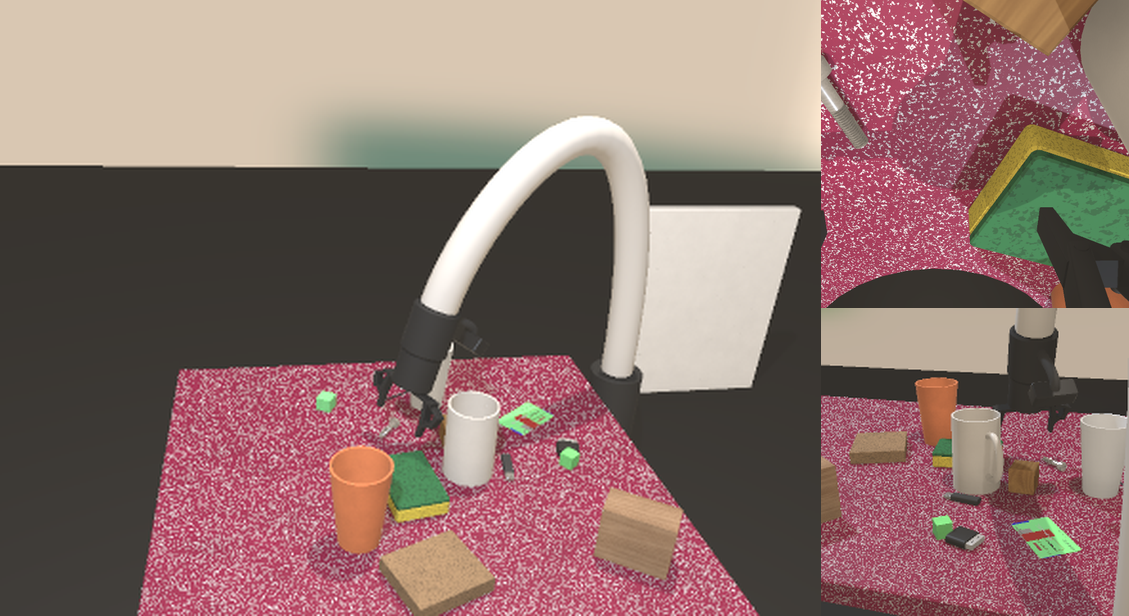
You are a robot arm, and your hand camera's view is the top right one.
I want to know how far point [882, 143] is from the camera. 0.183 metres.
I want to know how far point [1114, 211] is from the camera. 0.185 metres.
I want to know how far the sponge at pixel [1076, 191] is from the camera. 0.174 metres.
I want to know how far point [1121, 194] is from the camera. 0.177 metres.
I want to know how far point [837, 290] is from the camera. 0.282 metres.
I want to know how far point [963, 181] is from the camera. 0.204 metres.
